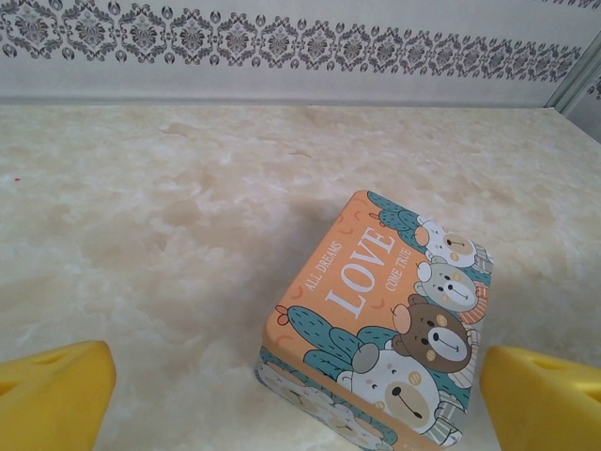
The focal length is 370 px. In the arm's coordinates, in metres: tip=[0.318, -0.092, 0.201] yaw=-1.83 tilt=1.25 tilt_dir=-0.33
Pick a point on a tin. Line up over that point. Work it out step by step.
Tin: pixel (376, 310)
Going straight down, the gripper lands: below the picture
Gap right in the picture ≈ 0.078 m
Gap up in the picture ≈ 0.095 m
Picture right, in the arm's axes = (cos(yaw), sin(yaw)) = (cos(-1.83), sin(-1.83)) = (-0.256, -0.967)
Picture up, in the arm's axes = (-sin(yaw), cos(yaw)) = (0.967, -0.256)
Move = gap right * picture right + gap up * picture up = 0.078 * (-0.256, -0.967) + 0.095 * (0.967, -0.256) = (0.072, -0.100) m
New position = tip + move = (0.318, -0.092) + (0.072, -0.100) = (0.390, -0.192) m
Length of the move = sqrt(0.072^2 + (-0.100)^2) = 0.123 m
Lined up to begin with (within 0.02 m)? 0.123 >= 0.02, so no
